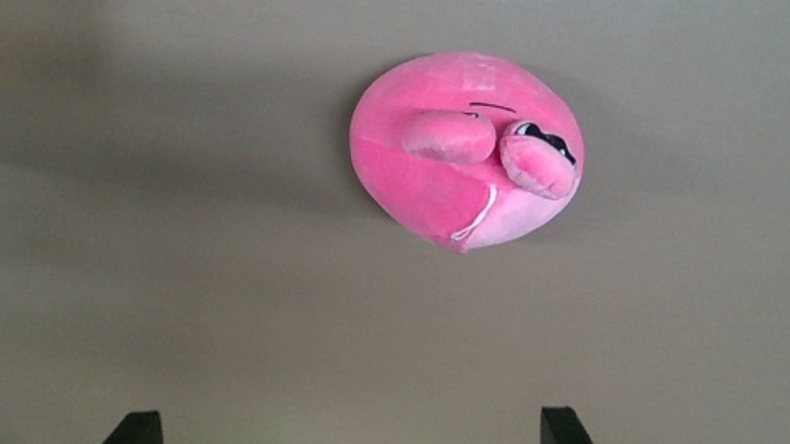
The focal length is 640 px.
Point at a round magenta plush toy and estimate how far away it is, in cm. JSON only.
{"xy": [466, 148], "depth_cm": 39.8}
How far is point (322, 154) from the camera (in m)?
0.599
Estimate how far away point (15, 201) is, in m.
0.632
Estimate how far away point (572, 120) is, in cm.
50.9
